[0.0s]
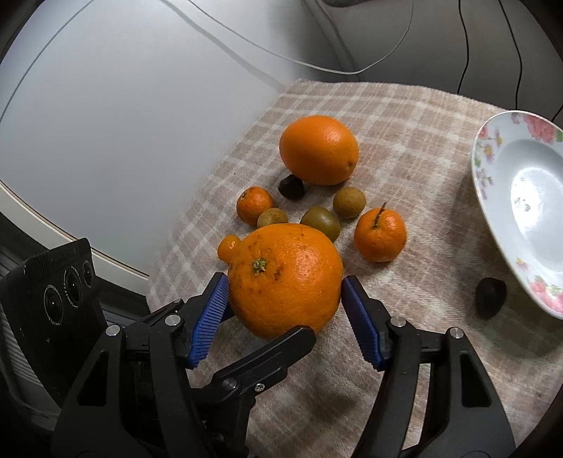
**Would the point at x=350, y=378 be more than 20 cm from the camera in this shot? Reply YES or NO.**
NO

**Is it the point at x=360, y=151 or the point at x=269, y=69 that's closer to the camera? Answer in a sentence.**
That would be the point at x=360, y=151.

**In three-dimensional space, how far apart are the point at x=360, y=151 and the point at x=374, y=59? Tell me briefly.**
Estimated: 32.0 cm.

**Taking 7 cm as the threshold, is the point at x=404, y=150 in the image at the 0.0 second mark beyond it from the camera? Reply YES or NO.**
YES

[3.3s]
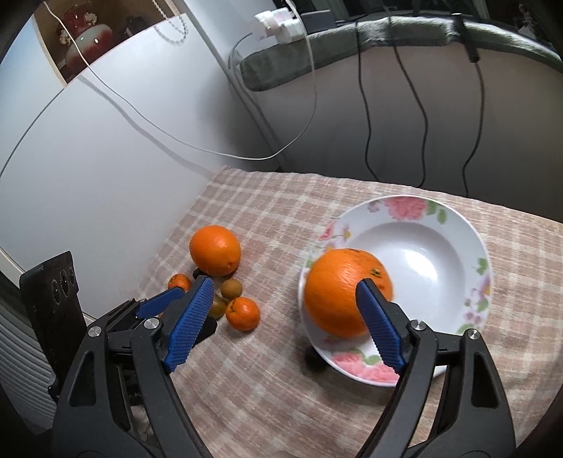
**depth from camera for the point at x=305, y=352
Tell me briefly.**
Approximately 18.1 cm.

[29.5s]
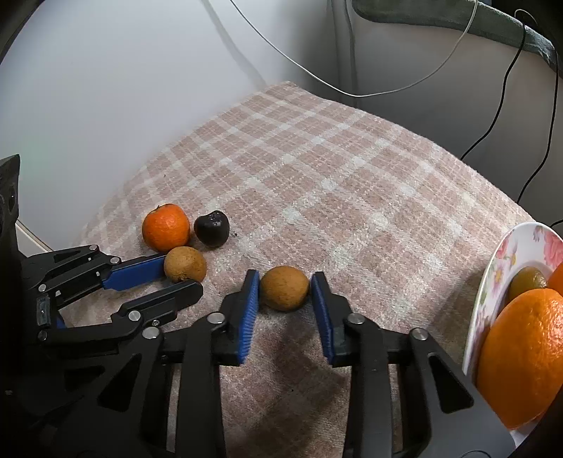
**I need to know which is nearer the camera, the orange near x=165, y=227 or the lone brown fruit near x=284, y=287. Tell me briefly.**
Closer: the lone brown fruit

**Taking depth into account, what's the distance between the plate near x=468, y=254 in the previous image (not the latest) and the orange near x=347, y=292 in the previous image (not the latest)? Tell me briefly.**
Best guess: 12.5 cm.

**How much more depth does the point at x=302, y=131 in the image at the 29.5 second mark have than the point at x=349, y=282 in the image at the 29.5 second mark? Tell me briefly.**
Estimated 9.3 cm.

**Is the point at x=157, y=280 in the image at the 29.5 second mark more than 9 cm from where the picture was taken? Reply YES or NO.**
YES

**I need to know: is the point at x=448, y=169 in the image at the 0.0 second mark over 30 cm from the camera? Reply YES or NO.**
NO

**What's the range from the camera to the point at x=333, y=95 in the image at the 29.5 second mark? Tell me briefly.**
Roughly 39.2 cm.

